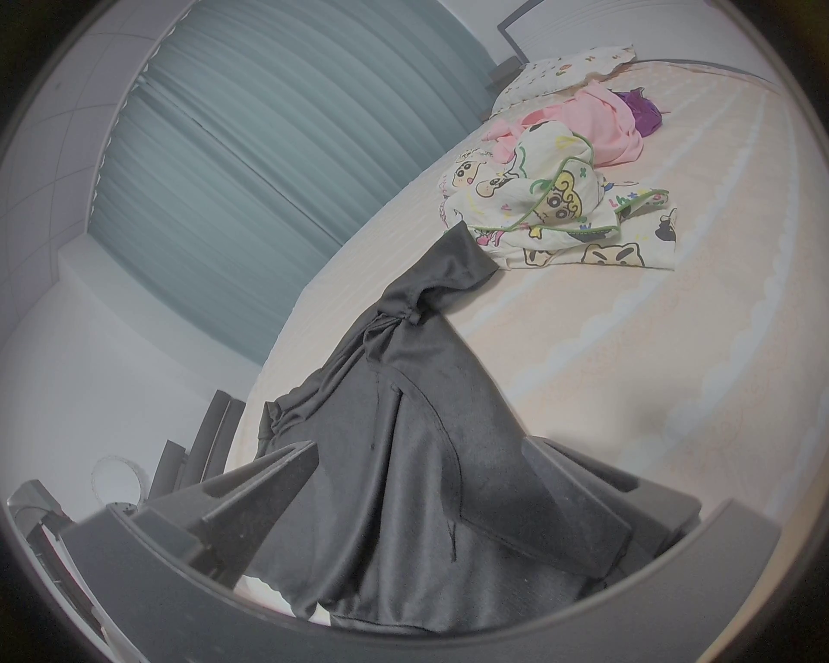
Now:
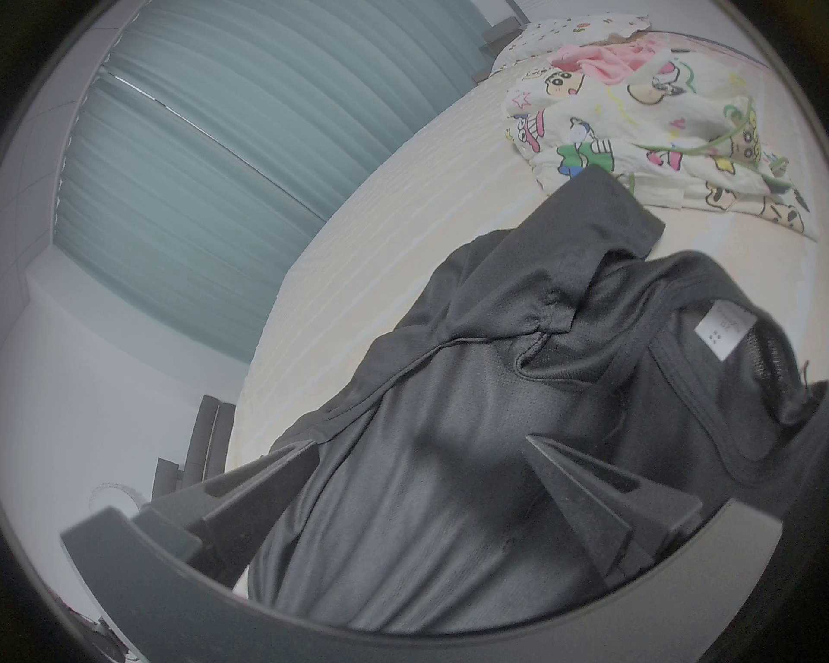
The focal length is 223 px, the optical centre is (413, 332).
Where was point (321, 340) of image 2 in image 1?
[315, 347]
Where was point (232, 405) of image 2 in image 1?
[242, 403]
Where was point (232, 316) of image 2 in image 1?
[251, 322]
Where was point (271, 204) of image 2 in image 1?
[293, 226]
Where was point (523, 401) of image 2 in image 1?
[378, 378]
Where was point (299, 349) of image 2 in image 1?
[301, 353]
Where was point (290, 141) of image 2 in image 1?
[313, 172]
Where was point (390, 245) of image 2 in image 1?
[366, 284]
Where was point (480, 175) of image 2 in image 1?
[426, 237]
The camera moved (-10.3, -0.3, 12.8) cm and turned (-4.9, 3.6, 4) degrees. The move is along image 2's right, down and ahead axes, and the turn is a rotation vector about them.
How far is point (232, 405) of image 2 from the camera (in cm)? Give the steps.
Match in image 1: (242, 403)
Lens distortion: too large to triangulate
Depth ≈ 161.8 cm
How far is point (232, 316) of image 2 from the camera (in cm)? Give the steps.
Match in image 1: (251, 322)
Lens distortion: too large to triangulate
Depth ≈ 158.1 cm
